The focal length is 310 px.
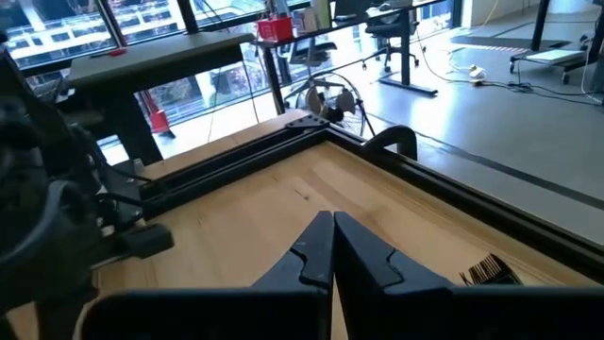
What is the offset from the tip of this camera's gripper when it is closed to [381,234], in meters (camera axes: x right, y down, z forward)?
(0.067, 0.048, 0.210)

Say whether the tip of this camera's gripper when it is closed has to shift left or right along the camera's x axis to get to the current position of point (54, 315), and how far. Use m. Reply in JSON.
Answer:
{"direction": "left", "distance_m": 0.162}

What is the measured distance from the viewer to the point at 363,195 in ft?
1.247

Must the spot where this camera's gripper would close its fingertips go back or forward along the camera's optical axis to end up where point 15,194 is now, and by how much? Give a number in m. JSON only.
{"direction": "forward", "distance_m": 0.063}

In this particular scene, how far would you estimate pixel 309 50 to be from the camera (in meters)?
2.683

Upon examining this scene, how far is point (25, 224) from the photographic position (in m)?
0.156

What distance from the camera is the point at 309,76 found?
294.8 centimetres

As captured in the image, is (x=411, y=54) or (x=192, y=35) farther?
(x=411, y=54)

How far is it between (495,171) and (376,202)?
1.704 m

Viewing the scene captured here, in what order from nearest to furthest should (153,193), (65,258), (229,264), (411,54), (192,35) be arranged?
(65,258) < (229,264) < (153,193) < (192,35) < (411,54)

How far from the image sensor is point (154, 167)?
522 millimetres

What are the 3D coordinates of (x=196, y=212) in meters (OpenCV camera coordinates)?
(-0.149, 0.057, 0.412)

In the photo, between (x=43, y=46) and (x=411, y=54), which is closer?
(x=43, y=46)

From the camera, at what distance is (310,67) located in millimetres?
2859

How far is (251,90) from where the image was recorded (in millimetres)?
3021

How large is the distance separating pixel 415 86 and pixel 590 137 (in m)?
1.438

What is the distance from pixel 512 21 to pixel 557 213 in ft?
13.445

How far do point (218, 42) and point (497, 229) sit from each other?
0.742 m

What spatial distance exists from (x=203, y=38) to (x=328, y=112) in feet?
3.485

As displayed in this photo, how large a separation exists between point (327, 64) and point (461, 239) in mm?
3199

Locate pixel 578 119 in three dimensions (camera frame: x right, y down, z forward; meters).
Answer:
(1.821, -0.345, 2.030)

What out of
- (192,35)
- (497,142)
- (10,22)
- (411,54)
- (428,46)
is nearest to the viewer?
(192,35)

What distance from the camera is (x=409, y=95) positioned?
2.919m

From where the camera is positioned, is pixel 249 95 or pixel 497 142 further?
pixel 249 95

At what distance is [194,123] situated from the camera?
3.073 metres

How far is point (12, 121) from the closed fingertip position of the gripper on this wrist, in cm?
21.1

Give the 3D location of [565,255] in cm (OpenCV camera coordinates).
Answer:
(21.5, 7.1, 25.2)
